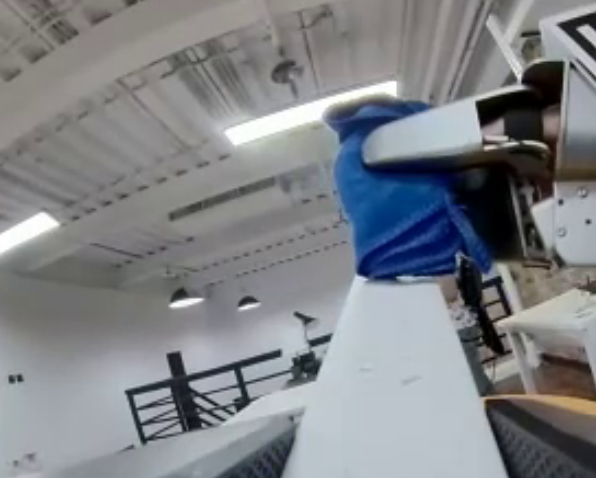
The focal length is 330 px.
(1) Locate the cloth with one point.
Solution: [404, 211]
